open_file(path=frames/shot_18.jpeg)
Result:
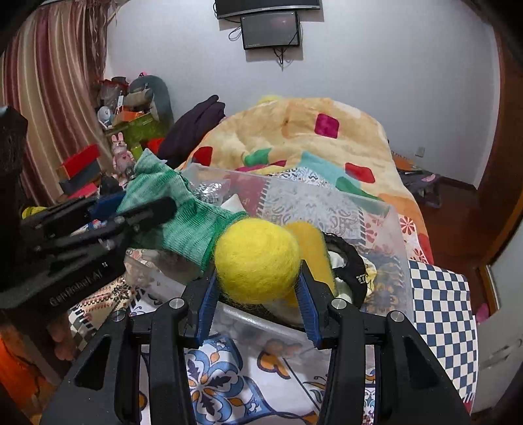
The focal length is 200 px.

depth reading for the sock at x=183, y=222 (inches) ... 5.6
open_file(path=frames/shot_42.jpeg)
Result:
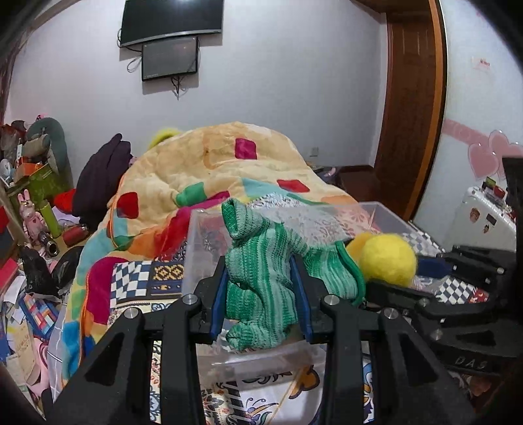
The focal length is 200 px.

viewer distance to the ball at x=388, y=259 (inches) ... 4.5
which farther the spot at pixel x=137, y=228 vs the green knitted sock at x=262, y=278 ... spot at pixel x=137, y=228
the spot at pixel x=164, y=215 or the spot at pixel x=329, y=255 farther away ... spot at pixel x=164, y=215
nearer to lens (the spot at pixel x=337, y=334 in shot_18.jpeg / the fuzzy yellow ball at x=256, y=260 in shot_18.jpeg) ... spot at pixel x=337, y=334 in shot_18.jpeg
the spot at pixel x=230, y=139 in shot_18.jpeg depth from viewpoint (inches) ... 27.6
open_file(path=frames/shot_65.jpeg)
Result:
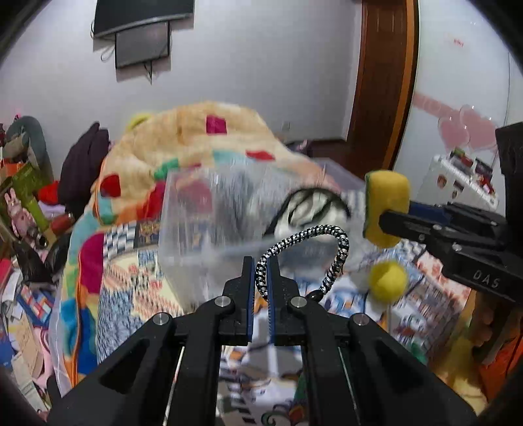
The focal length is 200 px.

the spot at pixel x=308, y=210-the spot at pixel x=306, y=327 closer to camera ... spot at pixel x=306, y=327
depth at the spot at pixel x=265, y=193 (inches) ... 14.5
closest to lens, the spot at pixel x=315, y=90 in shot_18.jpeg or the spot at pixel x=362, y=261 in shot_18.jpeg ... spot at pixel x=362, y=261 in shot_18.jpeg
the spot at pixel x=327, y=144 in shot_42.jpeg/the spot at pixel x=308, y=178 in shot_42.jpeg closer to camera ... spot at pixel x=308, y=178 in shot_42.jpeg
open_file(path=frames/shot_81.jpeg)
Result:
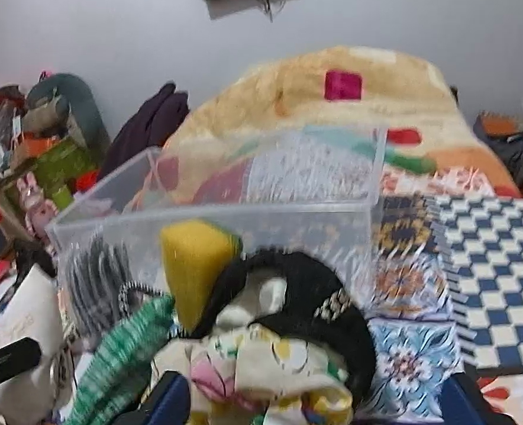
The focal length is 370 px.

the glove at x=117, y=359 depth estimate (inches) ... 5.8
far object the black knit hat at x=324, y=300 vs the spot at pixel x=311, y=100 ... spot at pixel x=311, y=100
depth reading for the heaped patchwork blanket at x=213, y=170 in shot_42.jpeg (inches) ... 24.7
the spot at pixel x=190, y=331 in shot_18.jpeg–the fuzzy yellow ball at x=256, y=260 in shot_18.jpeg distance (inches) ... 1.7
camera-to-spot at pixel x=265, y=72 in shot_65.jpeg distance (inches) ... 55.1
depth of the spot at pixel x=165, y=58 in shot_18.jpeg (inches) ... 47.6
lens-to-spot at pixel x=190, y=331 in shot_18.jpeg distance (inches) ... 2.5
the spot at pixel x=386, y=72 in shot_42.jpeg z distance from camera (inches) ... 58.0
